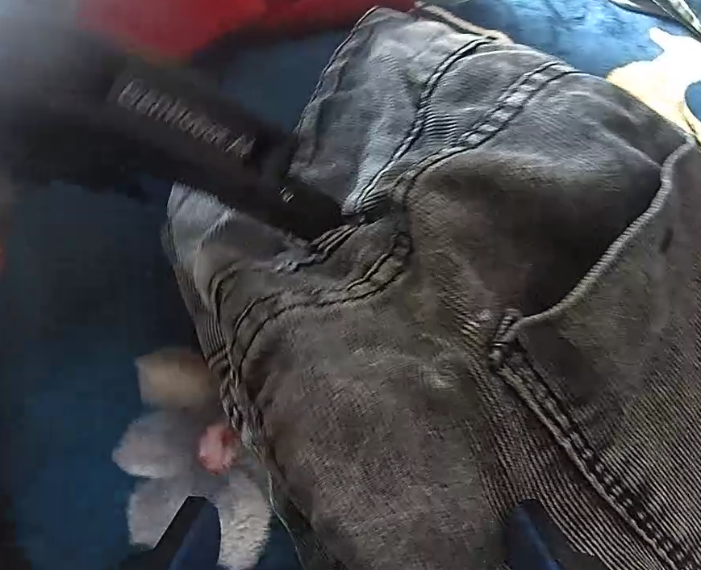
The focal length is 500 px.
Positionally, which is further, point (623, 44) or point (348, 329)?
point (623, 44)

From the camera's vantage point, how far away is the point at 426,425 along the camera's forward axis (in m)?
0.105

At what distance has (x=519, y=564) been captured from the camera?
0.292ft

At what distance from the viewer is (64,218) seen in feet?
0.729

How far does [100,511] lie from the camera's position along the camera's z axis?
0.459 feet

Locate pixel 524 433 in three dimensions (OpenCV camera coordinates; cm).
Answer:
(4.1, 3.3, 10.6)

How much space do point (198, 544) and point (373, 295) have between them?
0.070 metres

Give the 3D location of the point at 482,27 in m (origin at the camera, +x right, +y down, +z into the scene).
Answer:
(0.082, -0.169, 0.282)

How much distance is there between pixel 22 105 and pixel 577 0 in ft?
1.251

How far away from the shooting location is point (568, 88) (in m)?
0.125

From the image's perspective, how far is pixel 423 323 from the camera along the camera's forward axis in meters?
0.117

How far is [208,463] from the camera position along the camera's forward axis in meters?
0.146

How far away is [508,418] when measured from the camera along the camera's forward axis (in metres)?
0.108

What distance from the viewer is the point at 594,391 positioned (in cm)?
10.6

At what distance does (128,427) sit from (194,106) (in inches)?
4.47

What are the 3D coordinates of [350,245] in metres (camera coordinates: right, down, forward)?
(0.000, -0.011, 0.130)

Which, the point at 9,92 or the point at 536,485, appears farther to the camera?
the point at 536,485

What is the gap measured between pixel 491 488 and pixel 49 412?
16.2cm

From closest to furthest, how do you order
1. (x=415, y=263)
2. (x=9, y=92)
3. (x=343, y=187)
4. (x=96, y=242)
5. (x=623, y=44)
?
(x=9, y=92) → (x=415, y=263) → (x=343, y=187) → (x=96, y=242) → (x=623, y=44)

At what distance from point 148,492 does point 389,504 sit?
0.090 m

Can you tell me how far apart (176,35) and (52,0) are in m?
0.188

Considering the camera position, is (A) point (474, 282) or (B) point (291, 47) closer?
(A) point (474, 282)

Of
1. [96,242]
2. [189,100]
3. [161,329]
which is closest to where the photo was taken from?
[189,100]
